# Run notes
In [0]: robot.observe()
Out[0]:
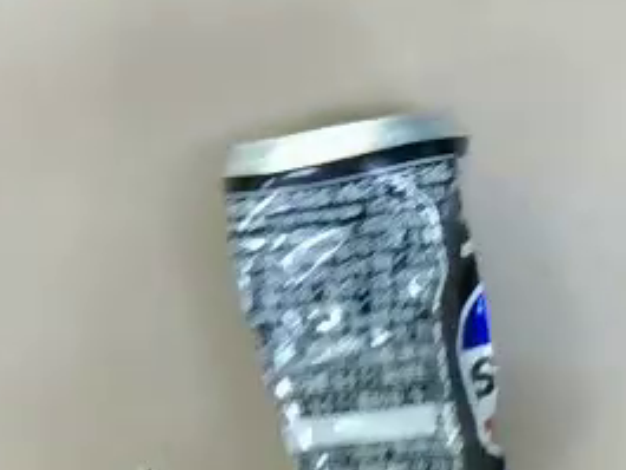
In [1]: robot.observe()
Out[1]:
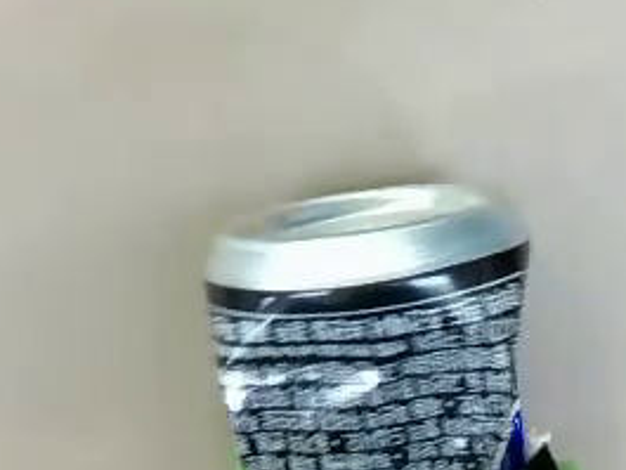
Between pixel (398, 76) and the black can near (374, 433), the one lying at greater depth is pixel (398, 76).
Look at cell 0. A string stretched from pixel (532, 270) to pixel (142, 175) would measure 0.098m.
